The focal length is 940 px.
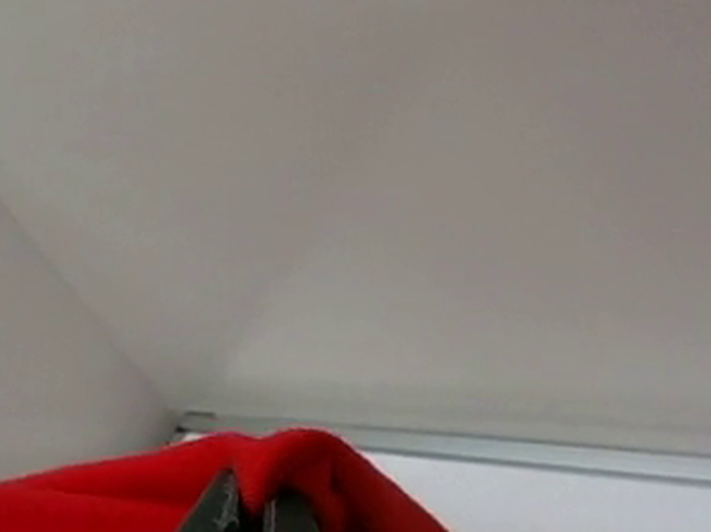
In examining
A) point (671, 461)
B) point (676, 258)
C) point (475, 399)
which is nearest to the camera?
point (676, 258)

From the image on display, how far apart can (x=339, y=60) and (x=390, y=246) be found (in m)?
0.165

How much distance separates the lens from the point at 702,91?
21.18 inches

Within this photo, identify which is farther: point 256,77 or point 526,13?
point 256,77

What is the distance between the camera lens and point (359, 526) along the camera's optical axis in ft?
0.479

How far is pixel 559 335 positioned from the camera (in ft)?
2.388

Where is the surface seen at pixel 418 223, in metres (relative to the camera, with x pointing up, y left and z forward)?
(0.030, -0.046, 0.706)

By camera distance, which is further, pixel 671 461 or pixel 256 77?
pixel 671 461

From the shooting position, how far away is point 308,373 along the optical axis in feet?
3.035

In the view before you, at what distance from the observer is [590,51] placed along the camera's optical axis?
0.550 m

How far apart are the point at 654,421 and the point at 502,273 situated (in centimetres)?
18.3

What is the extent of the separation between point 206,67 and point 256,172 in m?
0.094

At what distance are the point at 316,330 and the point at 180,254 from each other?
5.70 inches

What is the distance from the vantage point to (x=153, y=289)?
3.060 ft

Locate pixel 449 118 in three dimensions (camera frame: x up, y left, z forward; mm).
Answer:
(94, -60, 625)

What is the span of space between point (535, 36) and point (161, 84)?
296mm

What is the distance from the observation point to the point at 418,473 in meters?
0.858

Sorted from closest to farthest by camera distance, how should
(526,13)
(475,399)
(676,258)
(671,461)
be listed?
1. (526,13)
2. (676,258)
3. (671,461)
4. (475,399)

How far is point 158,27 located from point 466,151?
0.235 metres

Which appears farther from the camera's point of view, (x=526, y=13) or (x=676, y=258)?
(x=676, y=258)

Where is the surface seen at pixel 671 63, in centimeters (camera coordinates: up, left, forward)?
(10.9, -17.1, 53.4)

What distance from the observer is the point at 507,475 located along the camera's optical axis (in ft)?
2.663

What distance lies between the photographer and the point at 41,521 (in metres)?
0.157
